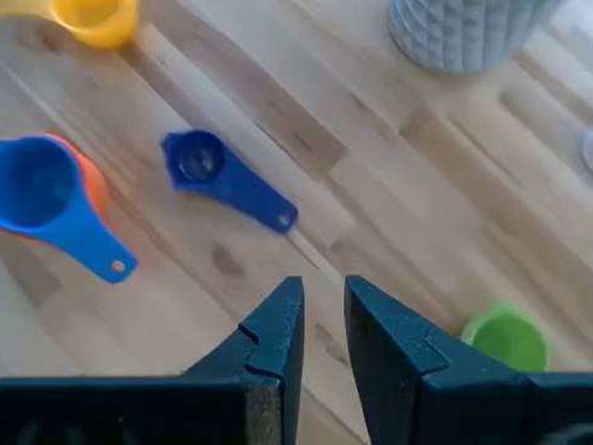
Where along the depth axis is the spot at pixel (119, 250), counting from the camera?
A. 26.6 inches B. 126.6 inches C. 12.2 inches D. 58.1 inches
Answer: C. 12.2 inches
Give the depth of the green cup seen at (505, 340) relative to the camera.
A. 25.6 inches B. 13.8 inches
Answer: B. 13.8 inches
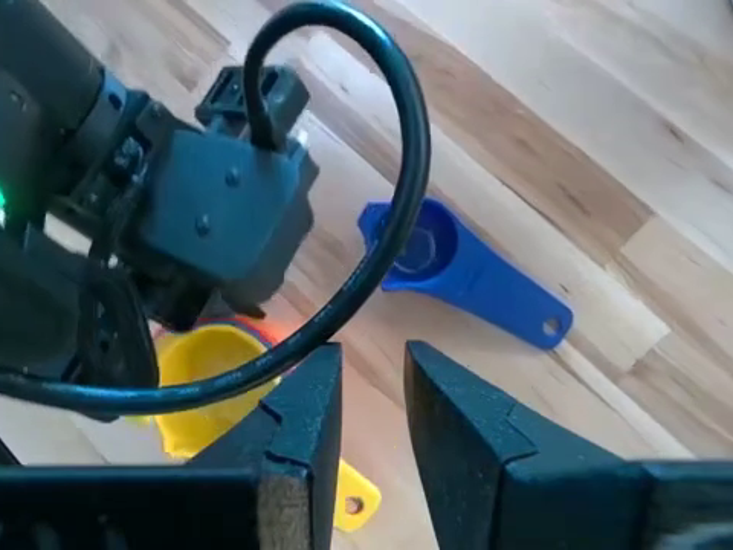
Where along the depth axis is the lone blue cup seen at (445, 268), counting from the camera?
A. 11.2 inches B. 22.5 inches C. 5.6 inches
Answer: A. 11.2 inches
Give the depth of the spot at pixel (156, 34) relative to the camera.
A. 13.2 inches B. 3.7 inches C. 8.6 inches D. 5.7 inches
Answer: A. 13.2 inches
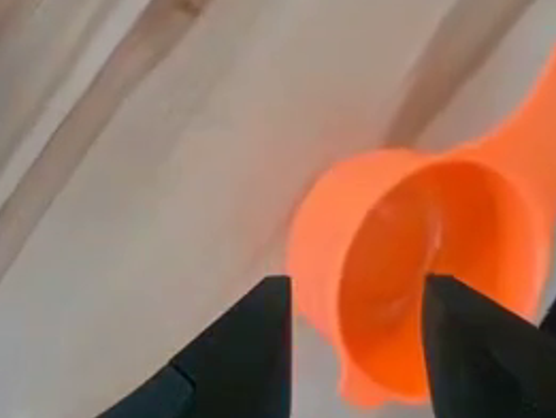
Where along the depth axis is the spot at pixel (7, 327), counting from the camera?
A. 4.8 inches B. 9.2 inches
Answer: B. 9.2 inches
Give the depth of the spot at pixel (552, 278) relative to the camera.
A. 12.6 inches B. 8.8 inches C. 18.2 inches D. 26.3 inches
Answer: A. 12.6 inches
